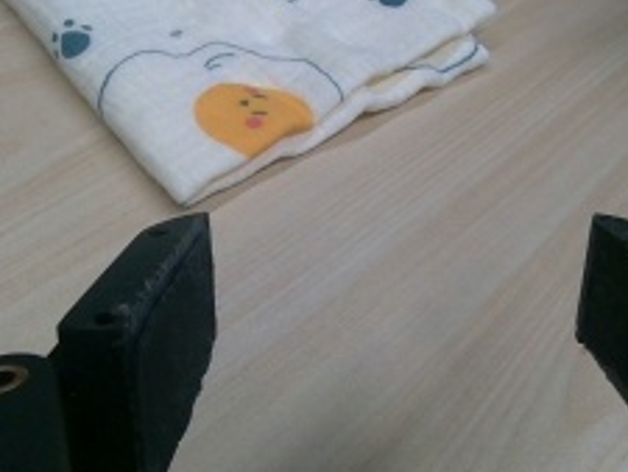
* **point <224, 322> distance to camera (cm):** 16.1
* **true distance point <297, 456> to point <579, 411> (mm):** 75
